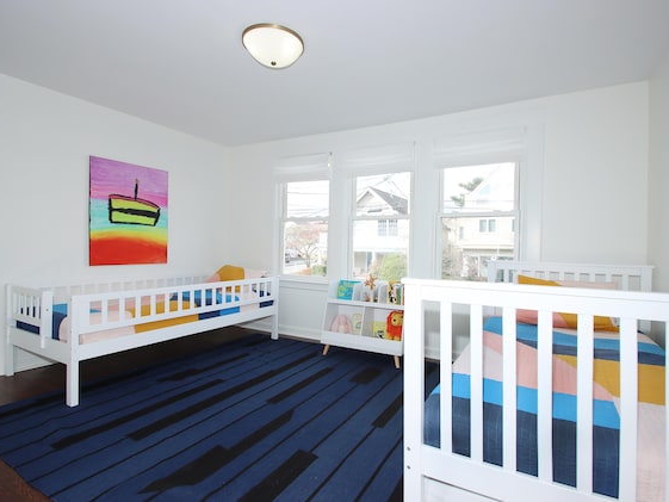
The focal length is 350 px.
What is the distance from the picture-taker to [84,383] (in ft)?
8.34

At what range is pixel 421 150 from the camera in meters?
3.25

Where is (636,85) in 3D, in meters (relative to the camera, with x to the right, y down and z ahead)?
(2.16, -1.19, 2.43)

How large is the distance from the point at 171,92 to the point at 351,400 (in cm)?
270

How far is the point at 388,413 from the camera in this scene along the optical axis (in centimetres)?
215

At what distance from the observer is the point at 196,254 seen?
410 centimetres

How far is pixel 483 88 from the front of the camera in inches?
102

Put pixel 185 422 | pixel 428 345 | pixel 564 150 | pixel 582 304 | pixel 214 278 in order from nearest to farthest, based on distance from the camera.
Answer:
pixel 582 304, pixel 185 422, pixel 564 150, pixel 428 345, pixel 214 278

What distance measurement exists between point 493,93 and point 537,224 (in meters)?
1.09

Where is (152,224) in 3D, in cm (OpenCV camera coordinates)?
(-183, -26, 360)

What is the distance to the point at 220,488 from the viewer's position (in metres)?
1.49

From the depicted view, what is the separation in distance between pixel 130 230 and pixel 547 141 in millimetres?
3779

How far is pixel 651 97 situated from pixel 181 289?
373 centimetres

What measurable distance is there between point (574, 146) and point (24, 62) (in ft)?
13.0

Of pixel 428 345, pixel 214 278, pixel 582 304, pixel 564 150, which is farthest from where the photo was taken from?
pixel 214 278

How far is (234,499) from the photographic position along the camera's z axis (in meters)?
1.42

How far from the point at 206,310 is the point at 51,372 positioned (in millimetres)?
1197

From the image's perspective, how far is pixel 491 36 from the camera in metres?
1.96

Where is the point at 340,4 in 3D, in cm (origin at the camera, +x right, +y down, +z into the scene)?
(3, -123, 175)

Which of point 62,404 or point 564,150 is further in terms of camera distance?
point 564,150

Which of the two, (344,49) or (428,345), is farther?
(428,345)

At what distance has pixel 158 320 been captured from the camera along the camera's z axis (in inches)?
106

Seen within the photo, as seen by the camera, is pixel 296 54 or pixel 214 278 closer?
pixel 296 54
